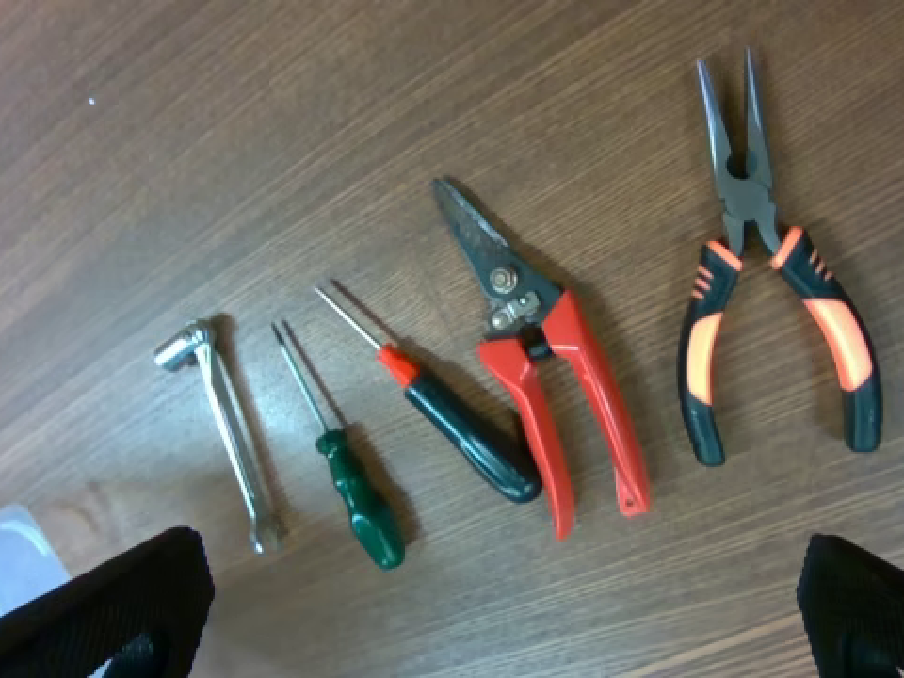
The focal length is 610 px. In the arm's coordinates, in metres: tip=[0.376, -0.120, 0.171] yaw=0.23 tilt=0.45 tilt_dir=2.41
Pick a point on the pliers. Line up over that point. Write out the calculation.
Pliers: pixel (537, 328)
Where the gripper would land: (612, 397)
Error right in the image: about -0.034 m
Error up in the image: about 0.027 m
Image right, in the arm's axes = (cos(yaw), sin(yaw)) = (cos(0.23), sin(0.23)) = (0.974, 0.228)
Image up, in the arm's axes = (-sin(yaw), cos(yaw)) = (-0.228, 0.974)
Move = error right * image right + error up * image up = -0.034 * (0.974, 0.228) + 0.027 * (-0.228, 0.974) = (-0.039, 0.019) m
Target = tip + move = (0.376, -0.120) + (-0.039, 0.019) = (0.337, -0.101) m
Length of the move = sqrt((-0.039)^2 + 0.019^2) = 0.043 m
Lined up before moving (within 0.02 m)? 0.043 >= 0.02, so no
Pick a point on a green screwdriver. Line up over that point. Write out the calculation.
Green screwdriver: pixel (373, 526)
Where the gripper would land: (612, 397)
Error right in the image: about -0.112 m
Error up in the image: about -0.069 m
Image right, in the arm's axes = (cos(yaw), sin(yaw)) = (cos(0.23), sin(0.23)) = (0.974, 0.228)
Image up, in the arm's axes = (-sin(yaw), cos(yaw)) = (-0.228, 0.974)
Move = error right * image right + error up * image up = -0.112 * (0.974, 0.228) + (-0.069) * (-0.228, 0.974) = (-0.093, -0.093) m
Target = tip + move = (0.376, -0.120) + (-0.093, -0.093) = (0.283, -0.213) m
Length of the move = sqrt((-0.093)^2 + (-0.093)^2) = 0.132 m
Lined up before moving (within 0.02 m)? 0.132 >= 0.02, so no
